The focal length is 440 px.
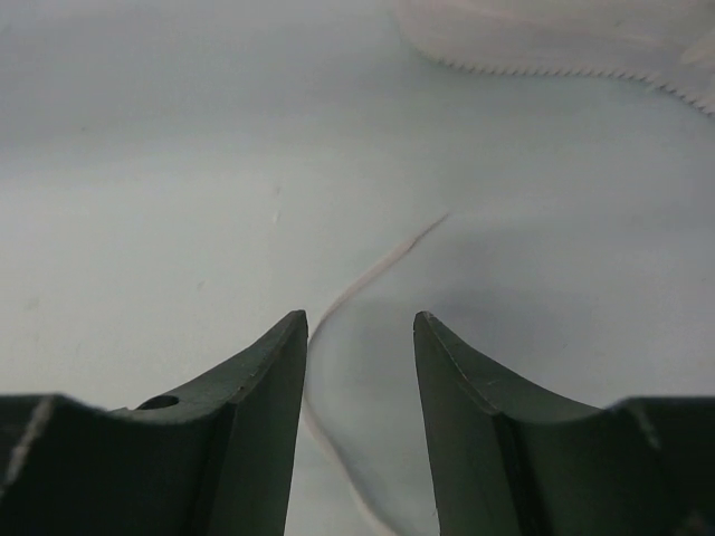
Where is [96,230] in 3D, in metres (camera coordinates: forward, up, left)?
(0.200, 0.019, 0.123)

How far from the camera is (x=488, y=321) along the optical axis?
190mm

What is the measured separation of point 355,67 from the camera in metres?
0.20

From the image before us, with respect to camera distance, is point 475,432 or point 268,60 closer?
point 475,432

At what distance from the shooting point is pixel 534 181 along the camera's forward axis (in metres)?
0.20

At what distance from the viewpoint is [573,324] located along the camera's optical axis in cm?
18.9

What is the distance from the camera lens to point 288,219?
0.20 m

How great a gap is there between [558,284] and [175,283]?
17.0cm

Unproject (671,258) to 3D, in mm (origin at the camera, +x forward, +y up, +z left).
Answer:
(191, 5, -136)

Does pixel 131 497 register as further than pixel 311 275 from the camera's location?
No

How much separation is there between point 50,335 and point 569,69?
26.3cm

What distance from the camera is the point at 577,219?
194mm

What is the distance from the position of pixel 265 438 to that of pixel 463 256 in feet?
0.43

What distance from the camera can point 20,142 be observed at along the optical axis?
8.11 inches

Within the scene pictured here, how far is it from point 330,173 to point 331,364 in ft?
0.28

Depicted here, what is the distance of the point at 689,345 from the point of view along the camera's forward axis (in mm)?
186

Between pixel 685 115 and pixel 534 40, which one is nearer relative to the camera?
pixel 534 40

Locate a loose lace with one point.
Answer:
(380, 265)

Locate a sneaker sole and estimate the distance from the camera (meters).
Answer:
[558,39], 0.173 meters
